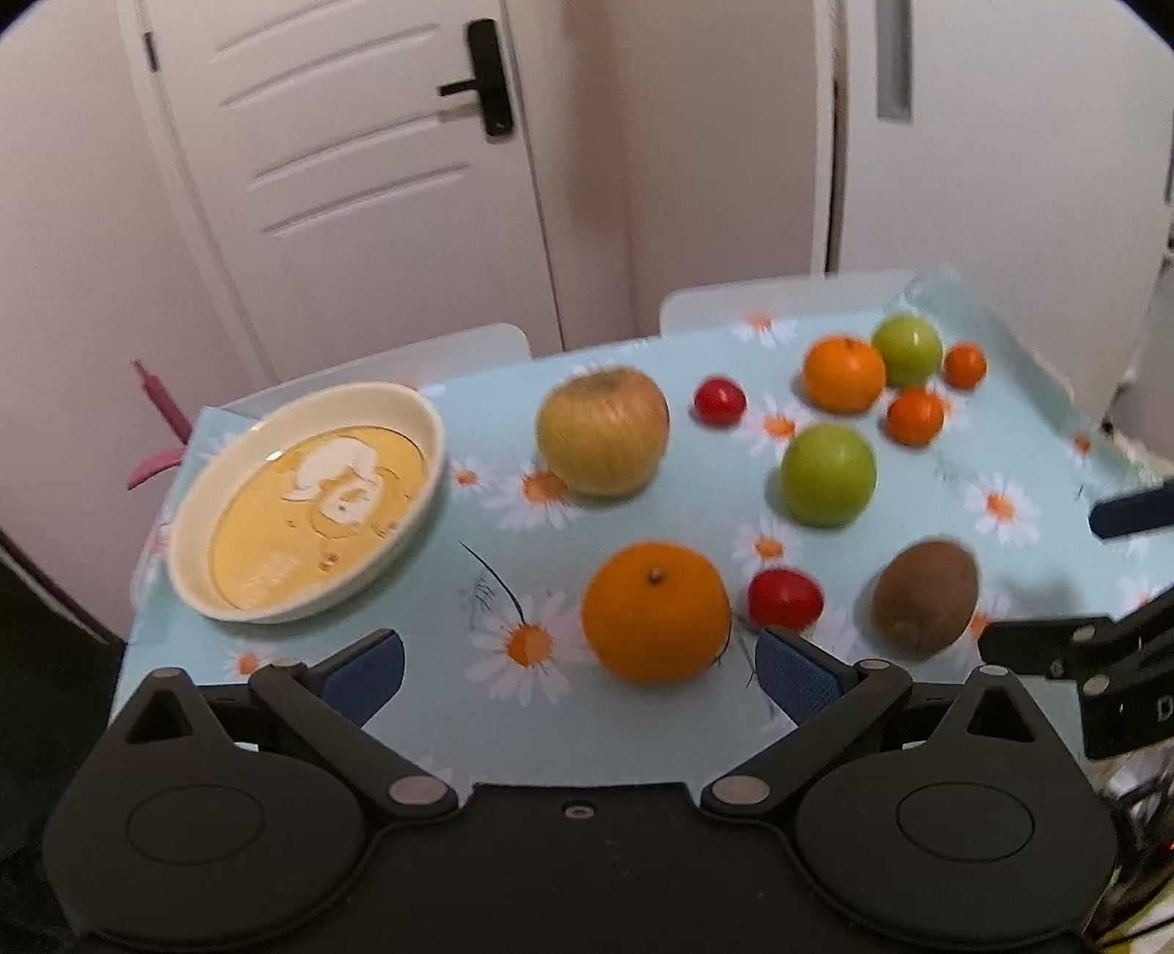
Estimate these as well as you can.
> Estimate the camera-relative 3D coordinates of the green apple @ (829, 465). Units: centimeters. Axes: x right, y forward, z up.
(12.5, 25.5, 2.1)
